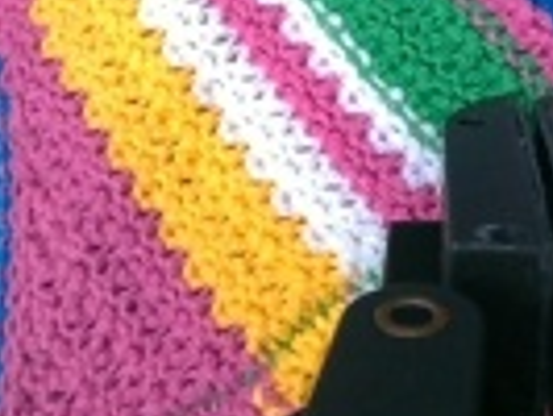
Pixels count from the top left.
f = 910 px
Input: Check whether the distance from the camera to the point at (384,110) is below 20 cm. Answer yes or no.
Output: Yes.
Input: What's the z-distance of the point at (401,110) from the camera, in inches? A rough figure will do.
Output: I'd say 4 in.
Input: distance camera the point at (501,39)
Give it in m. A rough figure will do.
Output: The point at (501,39) sits about 0.09 m away.
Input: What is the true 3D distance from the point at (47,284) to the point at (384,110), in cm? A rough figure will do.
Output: They're about 4 cm apart.
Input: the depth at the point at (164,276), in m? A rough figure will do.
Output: It's 0.10 m away.
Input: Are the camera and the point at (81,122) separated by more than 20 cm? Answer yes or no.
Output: No.
